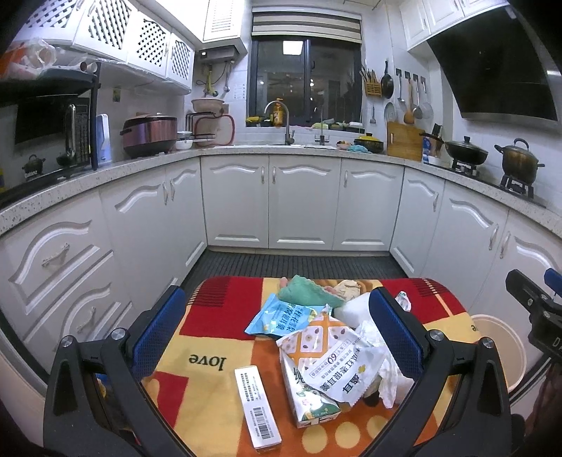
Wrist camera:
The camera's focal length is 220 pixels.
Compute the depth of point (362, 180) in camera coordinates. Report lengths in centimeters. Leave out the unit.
133.6
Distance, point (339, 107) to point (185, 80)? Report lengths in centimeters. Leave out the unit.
138.2
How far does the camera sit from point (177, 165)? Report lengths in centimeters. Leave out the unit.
102.2
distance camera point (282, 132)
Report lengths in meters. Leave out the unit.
1.733
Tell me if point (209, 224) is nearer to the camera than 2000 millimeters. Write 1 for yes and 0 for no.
1
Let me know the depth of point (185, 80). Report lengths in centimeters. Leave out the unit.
117.3
